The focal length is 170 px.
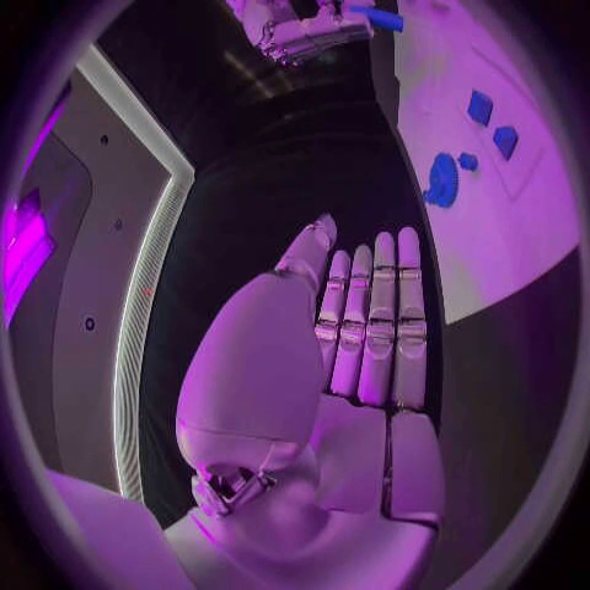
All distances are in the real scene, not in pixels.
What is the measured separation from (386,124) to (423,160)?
75.5 cm

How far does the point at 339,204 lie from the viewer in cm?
61.8

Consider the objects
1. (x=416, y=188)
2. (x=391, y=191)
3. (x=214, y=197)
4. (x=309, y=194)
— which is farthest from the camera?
(x=214, y=197)

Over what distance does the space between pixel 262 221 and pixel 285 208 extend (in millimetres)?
125

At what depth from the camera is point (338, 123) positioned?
2.457ft

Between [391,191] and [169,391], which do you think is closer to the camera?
[391,191]

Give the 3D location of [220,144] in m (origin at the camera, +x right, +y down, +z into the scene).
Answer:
(-0.652, -1.014, 1.096)

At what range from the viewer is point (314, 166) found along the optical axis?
720mm

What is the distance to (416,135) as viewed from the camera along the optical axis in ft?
0.684

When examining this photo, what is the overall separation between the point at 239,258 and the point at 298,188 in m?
0.386

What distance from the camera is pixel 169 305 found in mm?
941

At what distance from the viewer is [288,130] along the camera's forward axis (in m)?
0.885

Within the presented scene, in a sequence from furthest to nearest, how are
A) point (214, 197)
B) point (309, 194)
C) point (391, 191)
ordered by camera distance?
point (214, 197)
point (309, 194)
point (391, 191)

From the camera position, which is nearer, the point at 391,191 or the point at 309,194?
the point at 391,191

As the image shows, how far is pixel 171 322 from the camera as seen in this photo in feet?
2.922

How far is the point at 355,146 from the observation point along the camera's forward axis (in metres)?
0.666

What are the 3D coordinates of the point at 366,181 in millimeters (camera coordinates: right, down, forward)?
(291, -379, 599)

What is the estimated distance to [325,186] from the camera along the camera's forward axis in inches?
26.25

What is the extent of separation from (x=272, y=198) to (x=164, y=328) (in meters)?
0.996

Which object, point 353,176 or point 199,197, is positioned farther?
point 199,197

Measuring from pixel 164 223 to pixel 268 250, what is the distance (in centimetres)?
114.7

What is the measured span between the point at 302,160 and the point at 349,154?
242 mm

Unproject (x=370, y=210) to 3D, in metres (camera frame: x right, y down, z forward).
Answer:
(0.278, -0.254, 0.564)
